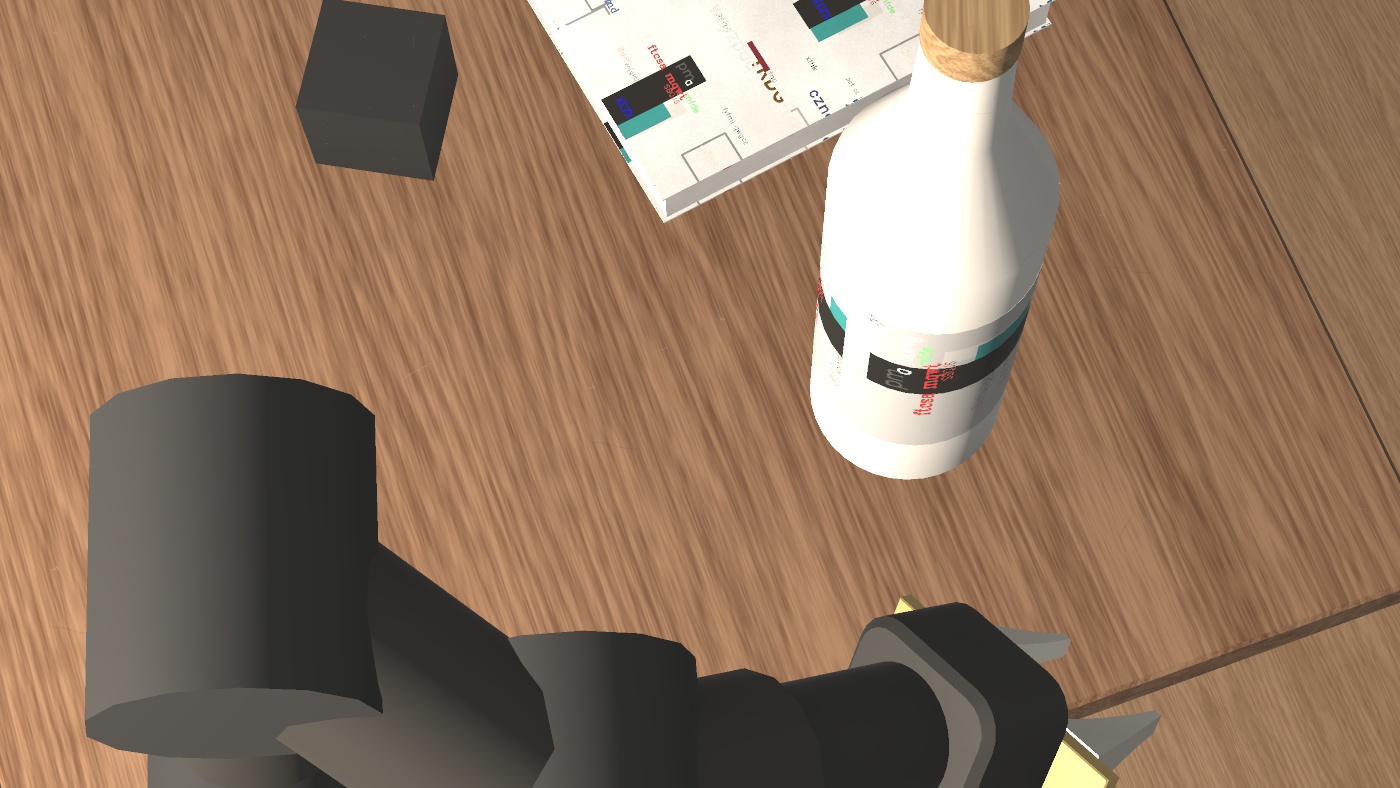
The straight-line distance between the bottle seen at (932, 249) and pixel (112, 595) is 28.9 cm.
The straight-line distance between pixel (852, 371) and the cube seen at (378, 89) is 23.2 cm.
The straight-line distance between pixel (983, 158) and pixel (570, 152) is 30.1 cm.
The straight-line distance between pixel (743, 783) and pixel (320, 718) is 12.6 cm.
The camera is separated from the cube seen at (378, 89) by 96.0 cm.
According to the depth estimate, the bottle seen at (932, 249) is 76.5 cm from the camera.
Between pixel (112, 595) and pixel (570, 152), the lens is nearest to pixel (112, 595).
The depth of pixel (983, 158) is 74.0 cm.
